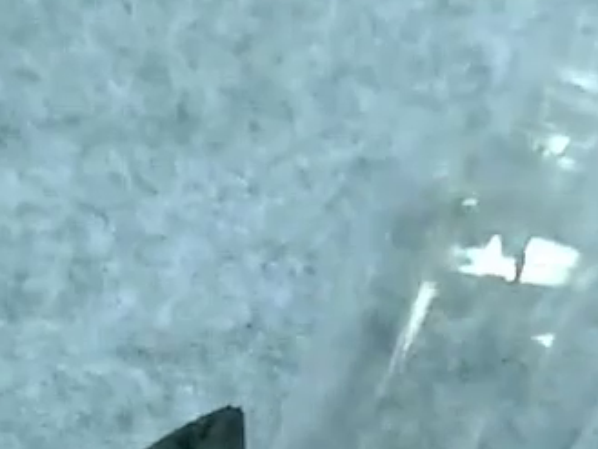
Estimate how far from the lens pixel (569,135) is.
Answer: Pixel (569,135) sits 12.5 cm from the camera.
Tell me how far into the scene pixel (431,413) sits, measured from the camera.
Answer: Pixel (431,413) lies at roughly 14.2 cm from the camera.
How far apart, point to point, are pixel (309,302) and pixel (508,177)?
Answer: The direct distance between pixel (309,302) and pixel (508,177) works out to 3.8 cm.
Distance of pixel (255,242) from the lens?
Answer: The range from the camera to pixel (255,242) is 13.3 cm.
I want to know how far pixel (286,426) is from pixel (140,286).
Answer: Going straight from pixel (286,426) to pixel (140,286) covers 3.6 cm.
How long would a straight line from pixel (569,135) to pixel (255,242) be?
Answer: Straight-line distance, pixel (569,135) to pixel (255,242): 5.2 cm.
